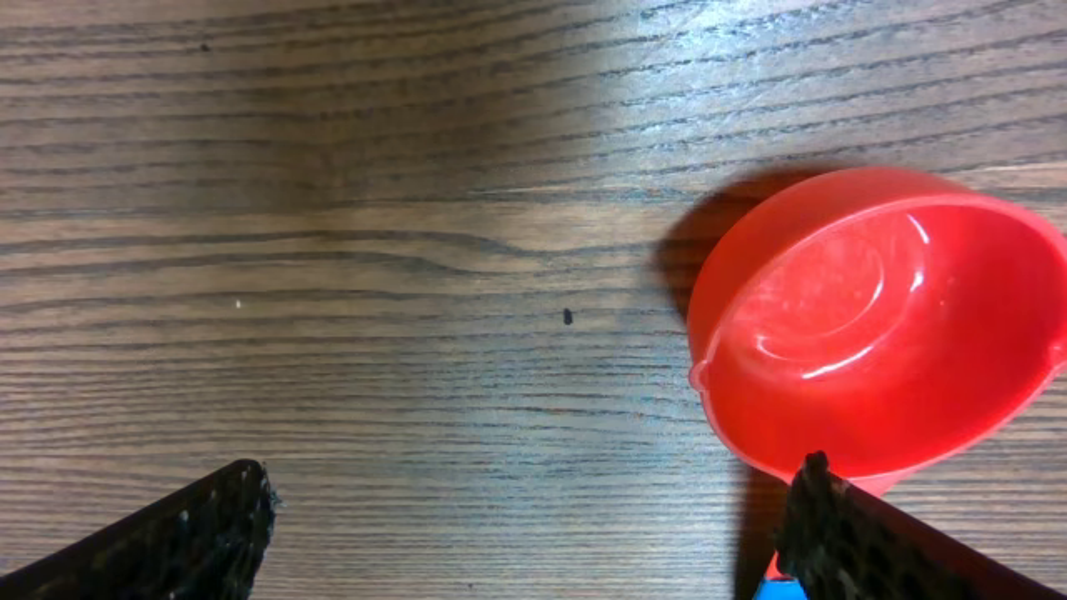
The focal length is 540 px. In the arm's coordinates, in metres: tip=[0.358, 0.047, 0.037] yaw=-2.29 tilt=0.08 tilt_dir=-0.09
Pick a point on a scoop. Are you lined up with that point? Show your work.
Scoop: at (882, 334)
Going straight down, the gripper lands at: (540, 366)
Gap right in the image: about 0.079 m
Gap up in the image: about 0.015 m
Image right, in the arm's axes = (cos(yaw), sin(yaw)) = (cos(-2.29), sin(-2.29)) = (-0.659, -0.752)
Image up, in the arm's axes = (-sin(yaw), cos(yaw)) = (0.752, -0.659)
Move = gap right * image right + gap up * image up = 0.079 * (-0.659, -0.752) + 0.015 * (0.752, -0.659) = (-0.041, -0.069) m
New position = tip + move = (0.358, 0.047) + (-0.041, -0.069) = (0.317, -0.022) m
Distance to move = sqrt((-0.041)^2 + (-0.069)^2) = 0.080 m
Lined up (within 0.02 m)? 0.080 >= 0.02, so no
